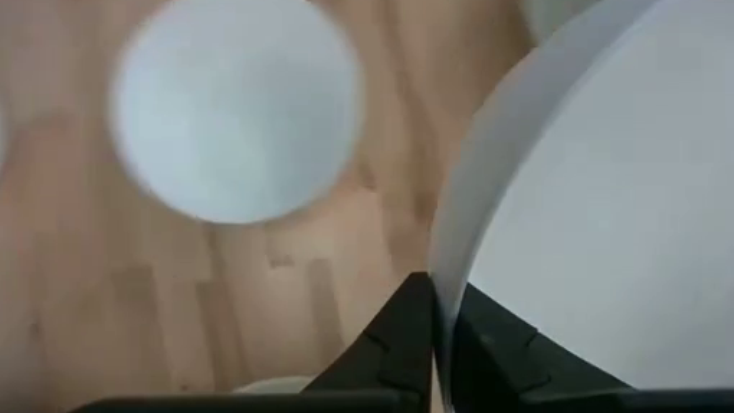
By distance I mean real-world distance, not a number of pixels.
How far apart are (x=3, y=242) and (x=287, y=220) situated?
211 mm

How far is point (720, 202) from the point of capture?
13.3 cm

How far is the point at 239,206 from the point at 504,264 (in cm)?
22.4

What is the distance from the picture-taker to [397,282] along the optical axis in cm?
35.0

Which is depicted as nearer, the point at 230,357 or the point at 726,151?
the point at 726,151

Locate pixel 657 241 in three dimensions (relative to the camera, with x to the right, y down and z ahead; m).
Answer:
(0.090, 0.011, 0.137)

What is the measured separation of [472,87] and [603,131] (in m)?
0.250

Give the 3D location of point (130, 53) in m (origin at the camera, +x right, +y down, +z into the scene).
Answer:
(-0.150, -0.097, 0.308)

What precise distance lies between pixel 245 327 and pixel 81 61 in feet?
0.789

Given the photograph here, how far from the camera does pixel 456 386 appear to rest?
88 millimetres

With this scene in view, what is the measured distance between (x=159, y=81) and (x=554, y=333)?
30.4 centimetres

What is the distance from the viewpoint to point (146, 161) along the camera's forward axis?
1.018 feet

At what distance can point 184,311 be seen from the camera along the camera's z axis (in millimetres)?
355

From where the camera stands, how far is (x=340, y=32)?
36.8 cm

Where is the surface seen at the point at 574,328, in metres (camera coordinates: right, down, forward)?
(0.064, 0.038, 0.139)

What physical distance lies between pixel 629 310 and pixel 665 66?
0.245ft

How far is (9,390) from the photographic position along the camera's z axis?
0.355 m

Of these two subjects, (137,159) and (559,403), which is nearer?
(559,403)

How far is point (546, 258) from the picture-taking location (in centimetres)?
13.2

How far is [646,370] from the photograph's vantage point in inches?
5.64

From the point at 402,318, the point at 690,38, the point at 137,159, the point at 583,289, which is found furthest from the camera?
the point at 137,159

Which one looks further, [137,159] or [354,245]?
[354,245]

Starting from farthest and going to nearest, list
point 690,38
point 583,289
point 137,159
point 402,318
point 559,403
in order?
point 137,159
point 583,289
point 690,38
point 402,318
point 559,403
